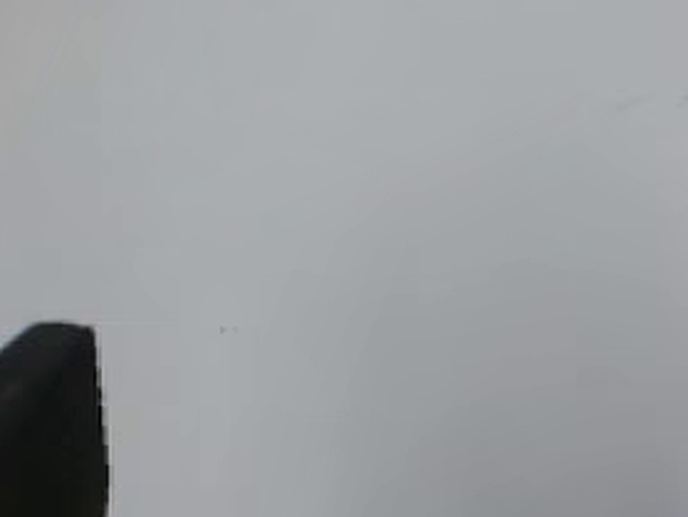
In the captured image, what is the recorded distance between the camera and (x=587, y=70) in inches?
15.53

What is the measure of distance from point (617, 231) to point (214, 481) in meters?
0.14

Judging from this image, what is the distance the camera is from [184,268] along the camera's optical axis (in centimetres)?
37.5

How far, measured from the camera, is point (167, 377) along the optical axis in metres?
0.36

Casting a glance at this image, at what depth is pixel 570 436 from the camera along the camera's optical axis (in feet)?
1.11

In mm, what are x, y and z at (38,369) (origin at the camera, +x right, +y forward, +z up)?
(-26, 107, -9)

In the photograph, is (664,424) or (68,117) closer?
(664,424)

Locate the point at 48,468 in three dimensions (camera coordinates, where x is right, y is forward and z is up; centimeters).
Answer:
(-2.5, 10.8, -1.8)

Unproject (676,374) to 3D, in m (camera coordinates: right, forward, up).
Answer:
(0.095, 0.345, -0.033)

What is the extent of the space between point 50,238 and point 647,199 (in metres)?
0.18

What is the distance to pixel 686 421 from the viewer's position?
13.34 inches

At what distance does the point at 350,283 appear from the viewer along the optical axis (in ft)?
1.21

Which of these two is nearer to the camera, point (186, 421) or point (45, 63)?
point (186, 421)

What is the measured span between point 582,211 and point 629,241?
1.7 cm

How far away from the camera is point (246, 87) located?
404mm

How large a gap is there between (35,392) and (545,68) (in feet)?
1.03

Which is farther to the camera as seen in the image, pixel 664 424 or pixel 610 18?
pixel 610 18

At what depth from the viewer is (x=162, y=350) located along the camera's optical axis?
1.194 feet

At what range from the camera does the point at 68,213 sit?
38.7cm
